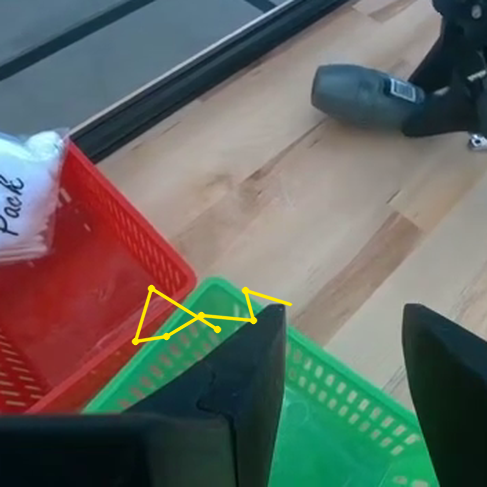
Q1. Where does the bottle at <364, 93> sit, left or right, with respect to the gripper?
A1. right

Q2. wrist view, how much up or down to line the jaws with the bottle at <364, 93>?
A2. up: 0.046 m

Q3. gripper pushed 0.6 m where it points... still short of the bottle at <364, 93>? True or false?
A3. false

